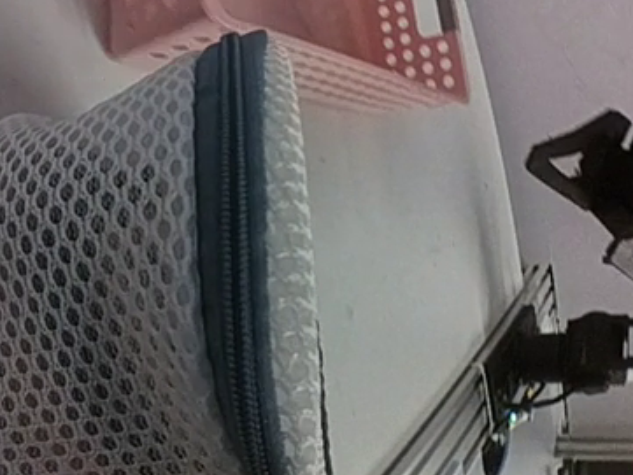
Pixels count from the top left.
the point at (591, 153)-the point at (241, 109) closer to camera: The point at (241, 109).
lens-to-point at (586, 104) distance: 29.4 inches.
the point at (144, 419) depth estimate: 4.2 inches.
